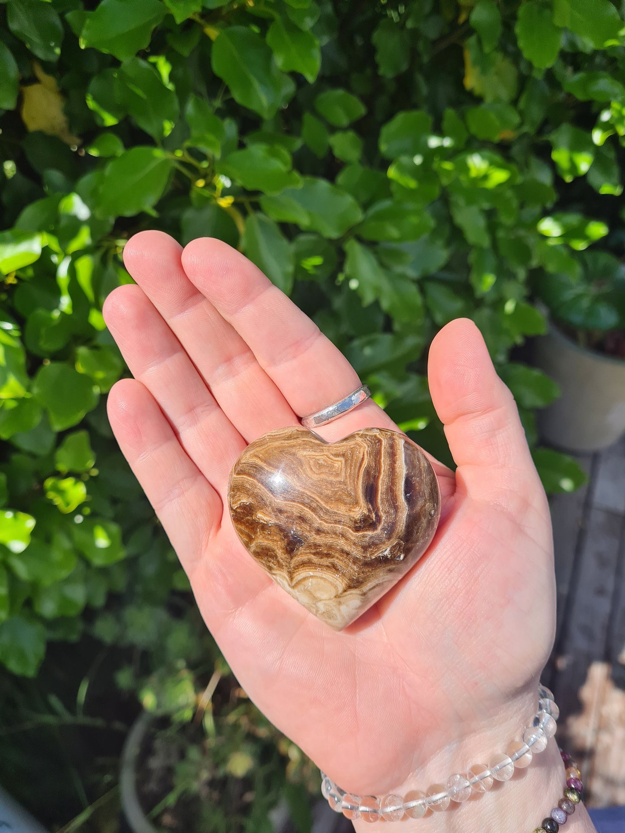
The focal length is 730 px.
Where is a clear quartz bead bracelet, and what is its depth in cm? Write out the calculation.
Location: (456, 780)
Edge pixels: (347, 817), (554, 734)
Size in the image = sqrt((554 - 347)**2 + (817 - 734)**2) = 223 px
Physical size ~ 5.9 cm
Depth = focal length * physical size / size in the image = 730 * 5.9 / 223 = 19.3 cm
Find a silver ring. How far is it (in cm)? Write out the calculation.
Location: (337, 408)
Edge pixels: (303, 426), (370, 390)
Size in the image = sqrt((370 - 303)**2 + (426 - 390)**2) = 76 px
Physical size ~ 2.2 cm
Depth = focal length * physical size / size in the image = 730 * 2.2 / 76 = 21.1 cm
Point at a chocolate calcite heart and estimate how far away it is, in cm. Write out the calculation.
Location: (335, 514)
Edge pixels: (228, 497), (435, 529)
Size in the image = sqrt((435 - 228)**2 + (529 - 497)**2) = 209 px
Physical size ~ 5.5 cm
Depth = focal length * physical size / size in the image = 730 * 5.5 / 209 = 19.2 cm
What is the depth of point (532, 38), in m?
0.195
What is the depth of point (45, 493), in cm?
22.0
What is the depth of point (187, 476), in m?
0.219
